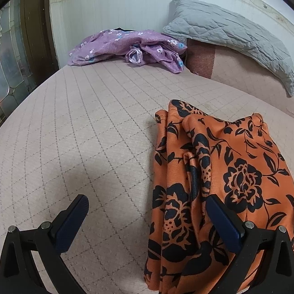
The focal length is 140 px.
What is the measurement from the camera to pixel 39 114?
265 millimetres

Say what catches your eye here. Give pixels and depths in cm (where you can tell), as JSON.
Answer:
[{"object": "crumpled purple flowered garment", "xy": [129, 45], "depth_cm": 38.0}, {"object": "quilted bed", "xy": [79, 126], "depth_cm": 23.7}, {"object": "grey quilted pillow", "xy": [233, 31]}]

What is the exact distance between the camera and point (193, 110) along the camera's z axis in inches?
8.20

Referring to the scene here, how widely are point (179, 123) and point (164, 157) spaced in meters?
0.053

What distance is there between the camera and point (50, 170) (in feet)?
0.582

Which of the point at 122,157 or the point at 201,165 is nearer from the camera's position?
the point at 201,165

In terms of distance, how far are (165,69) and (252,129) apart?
342 mm

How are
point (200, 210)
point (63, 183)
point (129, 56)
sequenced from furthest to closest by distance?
1. point (129, 56)
2. point (63, 183)
3. point (200, 210)

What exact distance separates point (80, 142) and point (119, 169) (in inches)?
3.44

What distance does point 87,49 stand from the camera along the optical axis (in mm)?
425

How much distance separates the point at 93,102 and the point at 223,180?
0.288 m

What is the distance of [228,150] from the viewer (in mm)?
154

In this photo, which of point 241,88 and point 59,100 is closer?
point 59,100

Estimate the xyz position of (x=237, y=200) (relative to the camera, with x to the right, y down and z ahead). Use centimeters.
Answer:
(9.4, 5.4, 11.4)

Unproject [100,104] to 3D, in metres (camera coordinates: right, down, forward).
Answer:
(-0.100, -0.092, 0.280)

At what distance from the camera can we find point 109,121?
0.814 ft

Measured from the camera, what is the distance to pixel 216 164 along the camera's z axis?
0.444ft

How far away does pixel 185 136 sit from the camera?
17.8 cm
